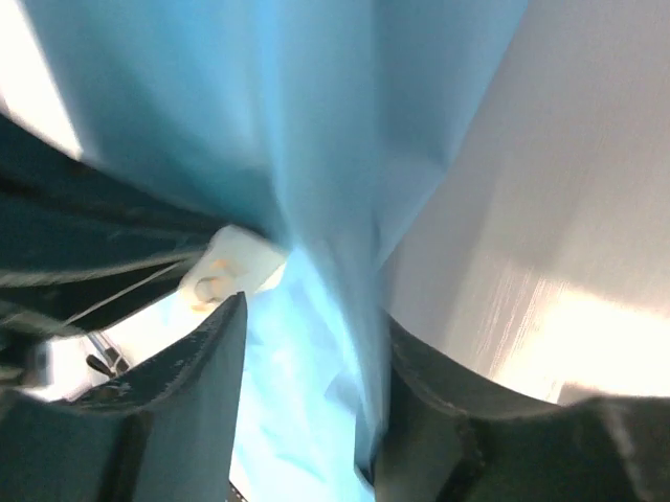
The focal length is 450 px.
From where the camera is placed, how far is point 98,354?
0.611 meters

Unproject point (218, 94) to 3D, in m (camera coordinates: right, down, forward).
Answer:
(-0.044, -0.058, 0.165)

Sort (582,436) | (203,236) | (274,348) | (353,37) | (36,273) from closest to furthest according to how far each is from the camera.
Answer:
(582,436), (36,273), (353,37), (203,236), (274,348)

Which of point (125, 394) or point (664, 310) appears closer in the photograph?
point (125, 394)

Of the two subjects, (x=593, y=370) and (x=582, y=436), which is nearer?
(x=582, y=436)

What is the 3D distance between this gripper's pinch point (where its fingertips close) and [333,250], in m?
0.029

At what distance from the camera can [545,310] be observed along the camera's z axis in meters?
0.143

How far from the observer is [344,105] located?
0.148 m

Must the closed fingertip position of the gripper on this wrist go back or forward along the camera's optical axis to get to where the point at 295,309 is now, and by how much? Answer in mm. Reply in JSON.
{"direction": "forward", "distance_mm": 42}

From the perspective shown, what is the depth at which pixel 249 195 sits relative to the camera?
17.5 centimetres

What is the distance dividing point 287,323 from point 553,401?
4.13 inches

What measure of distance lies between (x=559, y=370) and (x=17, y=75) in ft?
1.795

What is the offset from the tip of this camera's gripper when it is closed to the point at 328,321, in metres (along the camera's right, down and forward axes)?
(0.008, 0.012, 0.035)

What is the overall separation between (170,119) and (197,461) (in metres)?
0.141

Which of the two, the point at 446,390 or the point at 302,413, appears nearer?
the point at 446,390

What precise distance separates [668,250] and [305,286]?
0.381 ft

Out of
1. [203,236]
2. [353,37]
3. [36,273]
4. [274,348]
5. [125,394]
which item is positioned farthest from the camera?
[274,348]

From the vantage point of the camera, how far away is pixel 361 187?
160 mm

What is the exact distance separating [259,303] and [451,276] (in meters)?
0.085

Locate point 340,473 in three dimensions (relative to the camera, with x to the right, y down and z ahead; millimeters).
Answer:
(2, 113, 229)

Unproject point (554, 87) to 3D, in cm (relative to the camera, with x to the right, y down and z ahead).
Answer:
(5.5, -4.2, 11.8)

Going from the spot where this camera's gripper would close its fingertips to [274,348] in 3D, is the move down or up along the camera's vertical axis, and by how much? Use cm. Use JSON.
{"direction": "down", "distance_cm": 2.9}

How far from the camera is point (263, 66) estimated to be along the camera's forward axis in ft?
0.496

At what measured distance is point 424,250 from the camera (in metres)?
0.166

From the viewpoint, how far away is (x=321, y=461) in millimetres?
234

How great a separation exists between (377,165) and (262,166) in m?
0.044

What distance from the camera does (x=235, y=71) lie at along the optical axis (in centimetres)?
15.8
